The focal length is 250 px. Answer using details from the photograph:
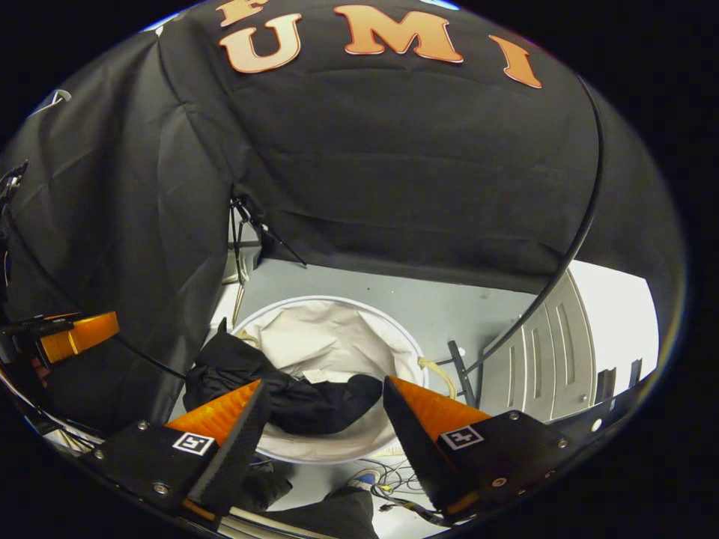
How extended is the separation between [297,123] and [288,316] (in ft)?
2.340

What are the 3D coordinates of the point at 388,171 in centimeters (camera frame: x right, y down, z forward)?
(11.1, -38.3, 77.1)

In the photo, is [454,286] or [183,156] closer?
[183,156]

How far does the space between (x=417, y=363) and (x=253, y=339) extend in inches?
12.98

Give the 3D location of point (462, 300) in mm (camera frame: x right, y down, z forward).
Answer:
(448, 146, 961)

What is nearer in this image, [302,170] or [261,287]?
[302,170]

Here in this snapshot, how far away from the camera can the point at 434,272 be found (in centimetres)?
104.1

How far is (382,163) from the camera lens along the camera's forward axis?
0.751 meters

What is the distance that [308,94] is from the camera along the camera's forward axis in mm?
576

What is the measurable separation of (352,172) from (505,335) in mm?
754

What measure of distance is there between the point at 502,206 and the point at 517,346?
0.566m

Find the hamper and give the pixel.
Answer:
[332,341]

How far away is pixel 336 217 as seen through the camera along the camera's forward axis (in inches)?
37.37

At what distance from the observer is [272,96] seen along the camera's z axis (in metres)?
0.579

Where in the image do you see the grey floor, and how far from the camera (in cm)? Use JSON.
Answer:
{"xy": [437, 307], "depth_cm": 94.8}

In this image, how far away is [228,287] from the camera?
1041 millimetres

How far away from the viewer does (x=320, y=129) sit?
2.226 ft

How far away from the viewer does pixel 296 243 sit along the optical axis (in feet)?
3.492

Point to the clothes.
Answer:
[288,393]

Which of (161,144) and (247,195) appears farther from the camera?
(247,195)
